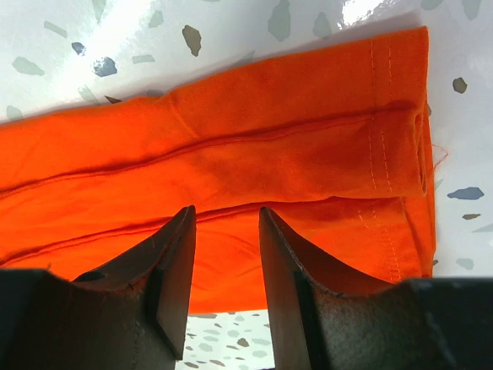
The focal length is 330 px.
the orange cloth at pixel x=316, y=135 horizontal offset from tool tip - Right by 41 mm.
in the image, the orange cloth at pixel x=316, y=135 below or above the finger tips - Above.
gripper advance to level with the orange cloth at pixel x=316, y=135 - 28 mm.
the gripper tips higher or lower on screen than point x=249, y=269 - Higher.
